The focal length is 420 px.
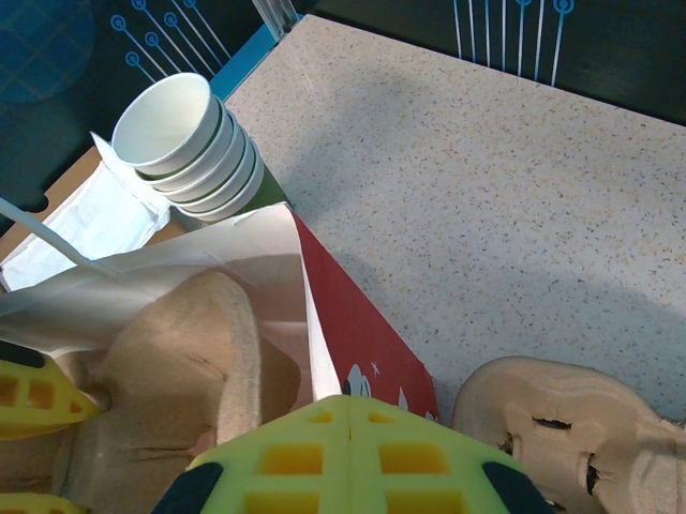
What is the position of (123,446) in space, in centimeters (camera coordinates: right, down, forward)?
(-8.6, 7.2, 16.3)

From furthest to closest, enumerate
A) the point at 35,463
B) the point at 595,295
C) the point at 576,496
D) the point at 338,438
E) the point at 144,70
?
the point at 144,70 > the point at 595,295 > the point at 576,496 > the point at 35,463 > the point at 338,438

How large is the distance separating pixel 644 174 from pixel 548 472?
25.9 centimetres

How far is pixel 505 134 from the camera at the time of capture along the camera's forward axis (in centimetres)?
41.0

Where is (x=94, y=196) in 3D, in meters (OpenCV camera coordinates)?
(-0.323, -0.084, 0.538)

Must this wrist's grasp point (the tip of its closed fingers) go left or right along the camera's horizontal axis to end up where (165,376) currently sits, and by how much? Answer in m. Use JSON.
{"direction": "left", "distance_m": 0.072}

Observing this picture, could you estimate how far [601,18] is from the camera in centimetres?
33.2

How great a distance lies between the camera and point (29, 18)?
1.498ft

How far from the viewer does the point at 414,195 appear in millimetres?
418

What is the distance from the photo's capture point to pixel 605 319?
31.5 cm

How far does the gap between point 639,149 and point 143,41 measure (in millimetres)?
583

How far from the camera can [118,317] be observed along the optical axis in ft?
0.546

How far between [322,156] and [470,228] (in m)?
0.193

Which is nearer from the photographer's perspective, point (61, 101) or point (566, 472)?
point (566, 472)

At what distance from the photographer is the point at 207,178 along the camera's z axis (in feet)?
1.046

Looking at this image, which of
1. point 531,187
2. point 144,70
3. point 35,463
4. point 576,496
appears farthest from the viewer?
point 144,70

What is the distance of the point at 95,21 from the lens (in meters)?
0.498

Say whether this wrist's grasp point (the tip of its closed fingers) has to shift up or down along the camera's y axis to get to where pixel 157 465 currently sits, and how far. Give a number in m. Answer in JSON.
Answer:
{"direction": "down", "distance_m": 0.047}

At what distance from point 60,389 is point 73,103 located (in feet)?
1.646

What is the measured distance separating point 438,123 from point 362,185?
0.342 feet

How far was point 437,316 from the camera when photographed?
0.360 meters

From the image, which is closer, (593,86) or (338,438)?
(338,438)

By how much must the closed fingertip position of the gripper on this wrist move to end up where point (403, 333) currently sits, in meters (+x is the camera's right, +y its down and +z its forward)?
(0.050, 0.028, 0.271)

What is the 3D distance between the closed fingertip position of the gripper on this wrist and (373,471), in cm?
3.3

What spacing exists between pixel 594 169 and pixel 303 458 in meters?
0.388

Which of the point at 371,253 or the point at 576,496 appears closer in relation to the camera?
the point at 576,496

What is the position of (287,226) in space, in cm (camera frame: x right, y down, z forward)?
(-1.8, -1.1, 13.6)
